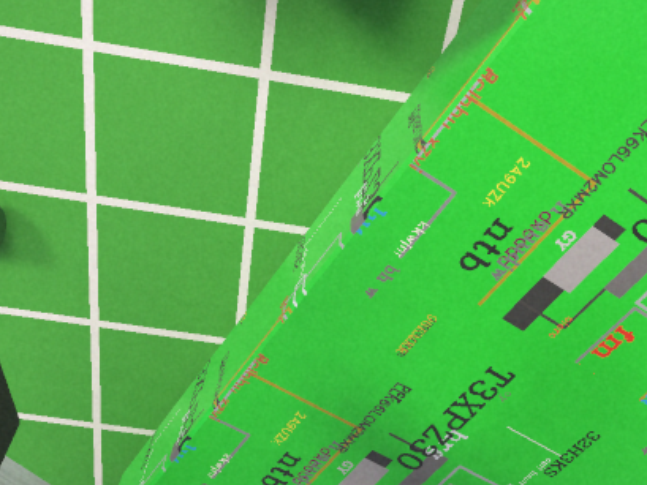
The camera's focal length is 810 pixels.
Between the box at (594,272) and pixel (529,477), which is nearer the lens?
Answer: box at (594,272)
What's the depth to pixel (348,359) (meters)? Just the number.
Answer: 0.153
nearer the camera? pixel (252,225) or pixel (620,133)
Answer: pixel (620,133)
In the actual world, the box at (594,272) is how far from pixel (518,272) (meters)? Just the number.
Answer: 0.013
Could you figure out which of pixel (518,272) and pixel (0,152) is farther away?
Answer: pixel (0,152)
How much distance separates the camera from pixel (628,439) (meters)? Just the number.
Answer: 0.159
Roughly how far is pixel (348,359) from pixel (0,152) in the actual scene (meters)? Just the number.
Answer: 0.080
